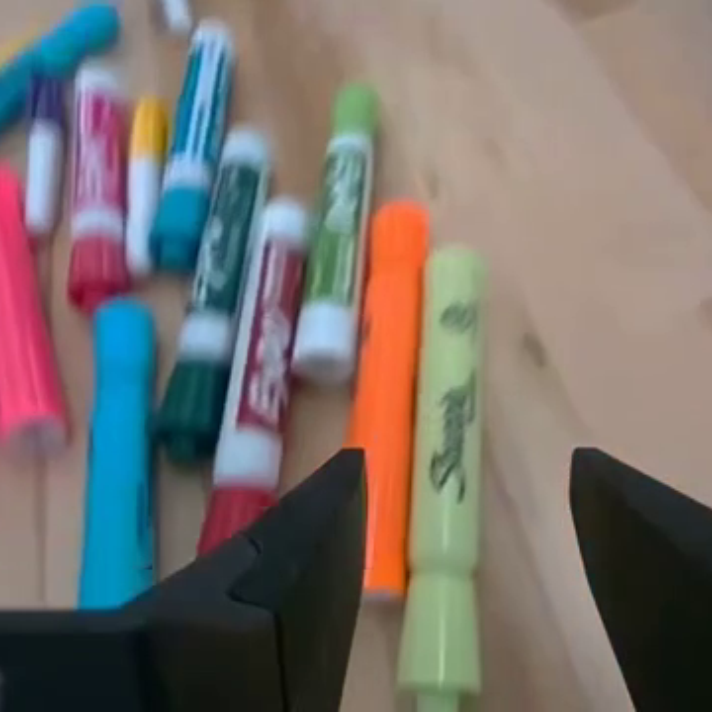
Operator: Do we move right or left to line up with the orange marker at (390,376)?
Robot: I'd say left.
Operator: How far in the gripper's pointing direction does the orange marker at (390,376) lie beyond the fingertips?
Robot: The orange marker at (390,376): 0.064 metres.
